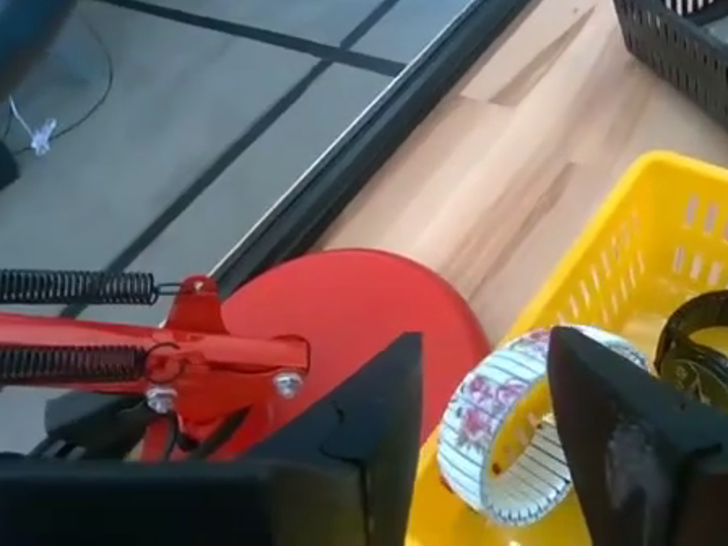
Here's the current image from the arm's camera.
What 3D move, in the hand's own frame, puts the fingertips on the yellow tray at column 697, row 229? Measure in m.

0.081 metres to the right, then 0.001 metres up, then 0.085 metres forward

The metal-banded wristwatch at column 697, row 369 sideways from the fingers: how far? Measure in m.

0.070 metres to the right

